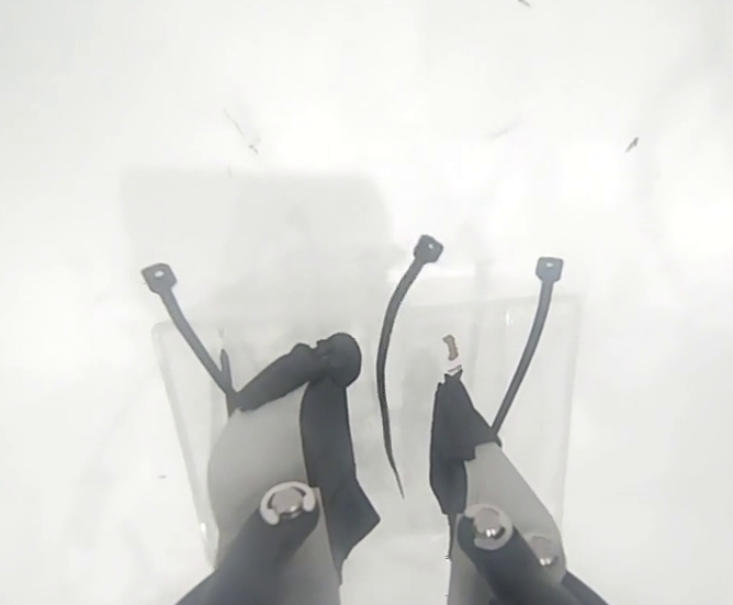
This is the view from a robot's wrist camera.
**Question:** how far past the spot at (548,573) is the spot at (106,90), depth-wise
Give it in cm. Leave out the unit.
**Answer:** 6.7

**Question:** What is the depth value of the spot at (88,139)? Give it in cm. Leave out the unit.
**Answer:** 14.4

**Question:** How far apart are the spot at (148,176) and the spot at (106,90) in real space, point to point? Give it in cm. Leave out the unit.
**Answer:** 2.1

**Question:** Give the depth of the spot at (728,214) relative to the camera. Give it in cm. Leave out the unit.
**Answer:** 15.4

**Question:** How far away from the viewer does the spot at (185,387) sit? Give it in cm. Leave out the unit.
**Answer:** 15.3

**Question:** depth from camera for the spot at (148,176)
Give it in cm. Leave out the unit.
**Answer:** 14.5

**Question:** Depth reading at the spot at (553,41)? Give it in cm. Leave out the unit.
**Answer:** 14.6

